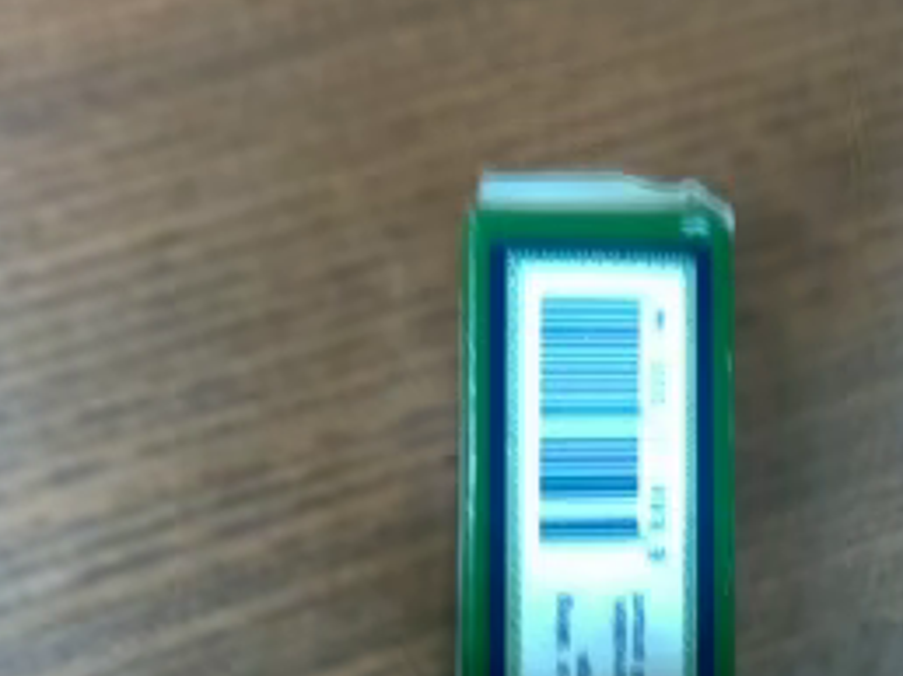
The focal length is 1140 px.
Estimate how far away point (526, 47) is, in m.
0.138
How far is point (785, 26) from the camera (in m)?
0.145
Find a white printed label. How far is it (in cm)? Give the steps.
Location: (603, 309)
Edge pixels: (512, 619), (691, 619)
Apparent size = 691 − 512 = 179 px
Physical size ≈ 1.7 cm
Distance from the camera = focal length × physical size / apparent size = 1140 × 1.7 / 179 = 10.8 cm
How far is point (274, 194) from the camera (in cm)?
13.1
